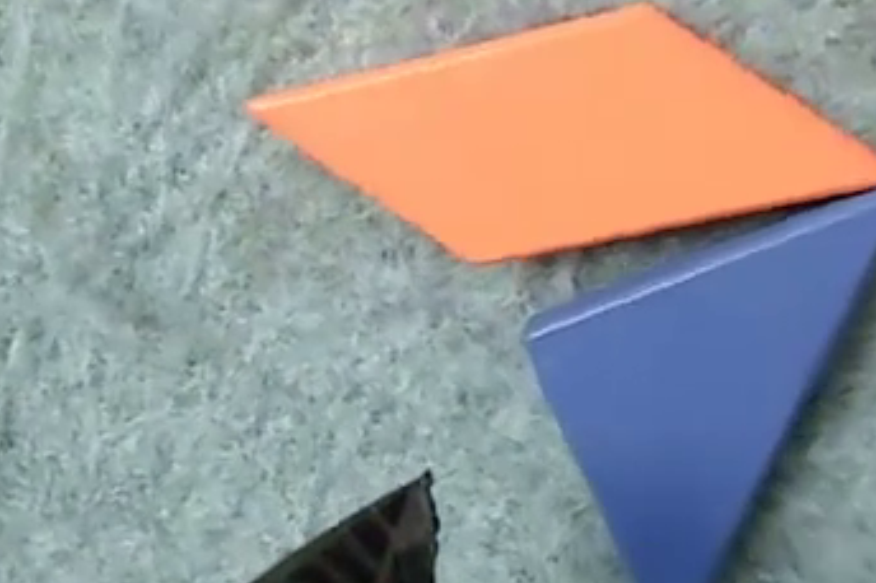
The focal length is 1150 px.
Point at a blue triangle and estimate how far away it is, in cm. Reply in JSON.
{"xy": [681, 370], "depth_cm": 13.5}
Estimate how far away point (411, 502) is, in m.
0.12
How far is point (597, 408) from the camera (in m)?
0.14
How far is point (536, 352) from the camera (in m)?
0.14
